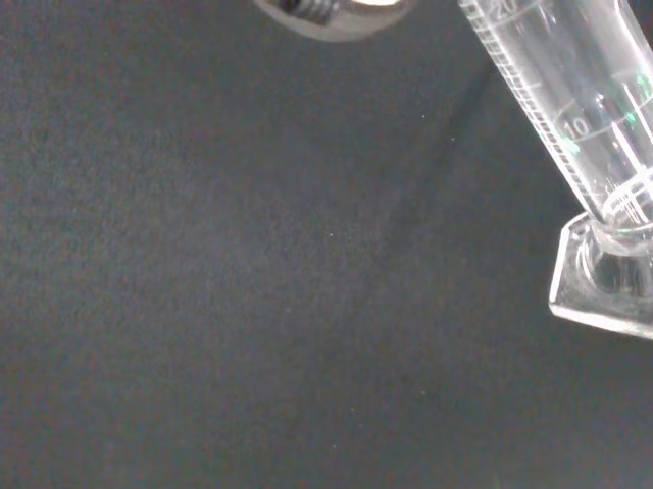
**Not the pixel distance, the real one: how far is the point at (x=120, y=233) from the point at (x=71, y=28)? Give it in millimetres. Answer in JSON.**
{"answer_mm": 86}

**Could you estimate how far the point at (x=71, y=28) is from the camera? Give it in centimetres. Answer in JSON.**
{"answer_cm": 24.7}

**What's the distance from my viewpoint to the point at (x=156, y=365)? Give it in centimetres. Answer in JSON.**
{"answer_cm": 30.0}

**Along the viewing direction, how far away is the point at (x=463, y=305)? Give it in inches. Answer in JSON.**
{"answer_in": 12.7}

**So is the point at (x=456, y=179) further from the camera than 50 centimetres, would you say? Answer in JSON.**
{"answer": false}

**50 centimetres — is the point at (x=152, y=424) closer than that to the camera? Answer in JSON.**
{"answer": true}

